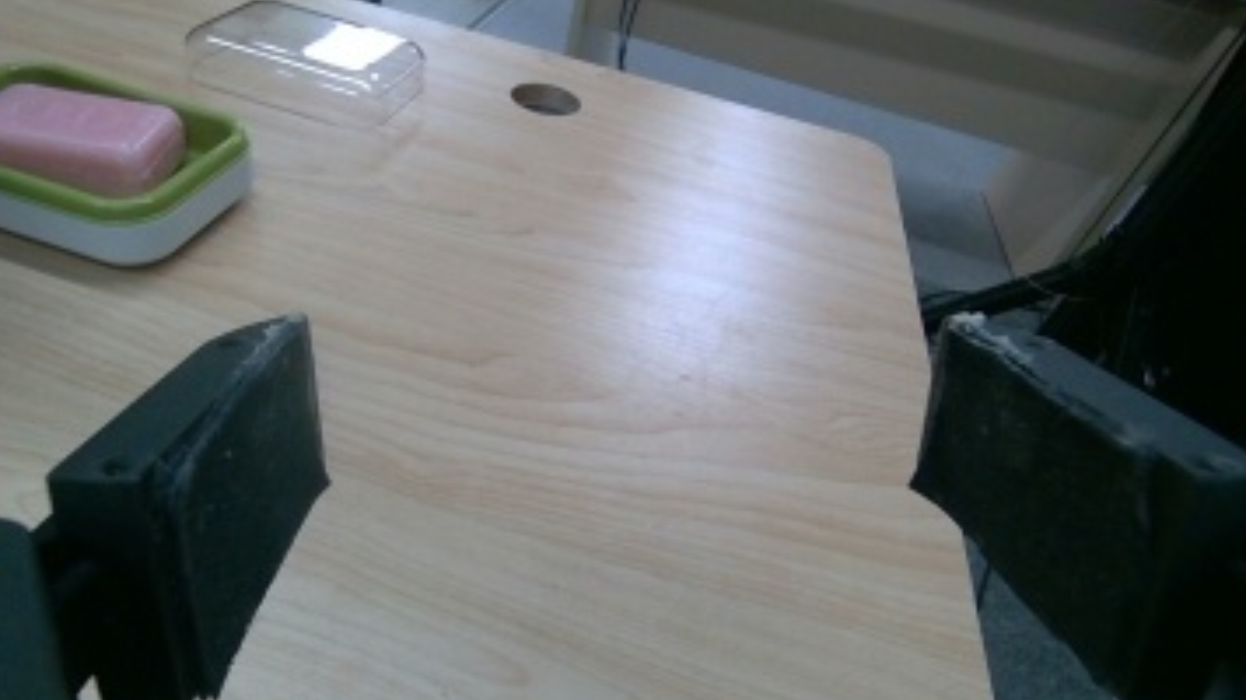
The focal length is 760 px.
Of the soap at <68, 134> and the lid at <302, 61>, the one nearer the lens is the soap.
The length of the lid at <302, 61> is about 133 mm.
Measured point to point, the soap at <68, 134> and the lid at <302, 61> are 152 mm apart.
